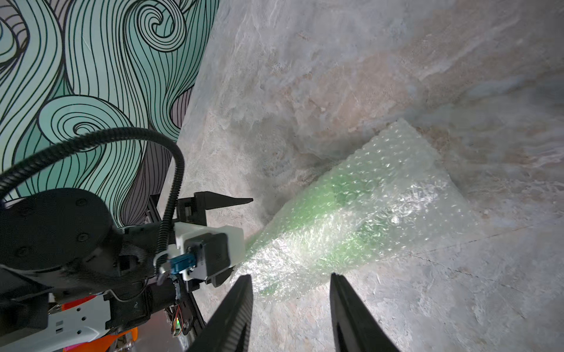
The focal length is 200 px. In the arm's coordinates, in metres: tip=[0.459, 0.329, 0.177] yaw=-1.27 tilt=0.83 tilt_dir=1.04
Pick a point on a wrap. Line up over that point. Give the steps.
Wrap: at (381, 188)
Where the gripper would land: (364, 240)
Error right in the picture ≈ 0.020 m
Error up in the picture ≈ 0.049 m
Picture right, in the arm's axes = (cos(yaw), sin(yaw)) = (cos(-1.27), sin(-1.27)) = (0.296, -0.955)
Picture up, in the arm's axes = (-sin(yaw), cos(yaw)) = (0.955, 0.296)
Move = error right × picture right + error up × picture up = 0.020 × (0.296, -0.955) + 0.049 × (0.955, 0.296) = (0.053, -0.005) m
New position = tip + move = (0.459, 0.329) + (0.053, -0.005) = (0.512, 0.324) m
Length of the move = √(0.053² + (-0.005)²) = 0.053 m
Lined up already (within 0.02 m)? 0.053 ≥ 0.02, so no
